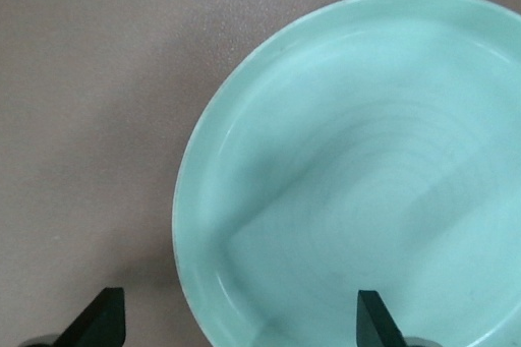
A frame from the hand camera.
jaws-to-pale green plate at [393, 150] translation ... 2.5 in right, 2.4 in up, 0.3 in forward.
